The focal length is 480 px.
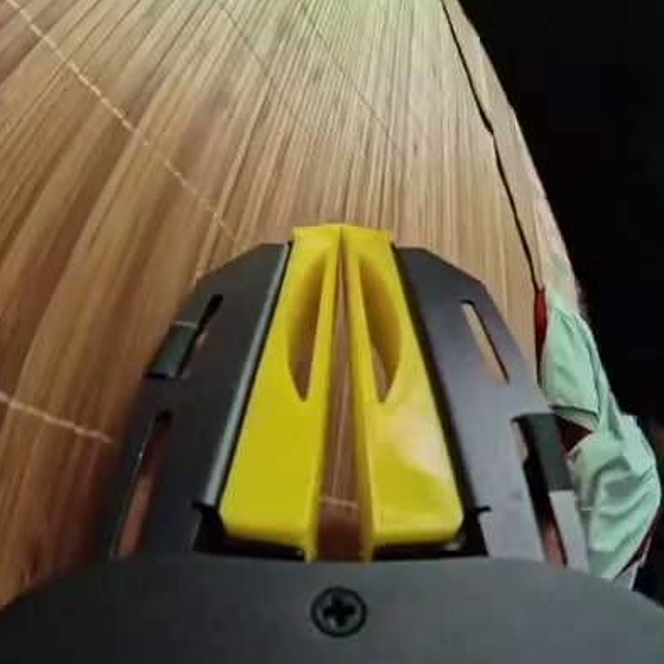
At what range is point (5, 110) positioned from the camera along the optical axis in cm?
7.0

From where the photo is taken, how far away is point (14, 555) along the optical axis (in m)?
0.07

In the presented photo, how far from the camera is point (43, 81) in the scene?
76 millimetres

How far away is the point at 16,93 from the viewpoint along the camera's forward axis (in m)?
0.07

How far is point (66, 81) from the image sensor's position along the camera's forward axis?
81 millimetres

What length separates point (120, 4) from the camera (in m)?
0.09

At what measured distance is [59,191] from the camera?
0.267 feet

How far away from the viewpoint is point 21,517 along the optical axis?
71mm

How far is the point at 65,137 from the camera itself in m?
0.08
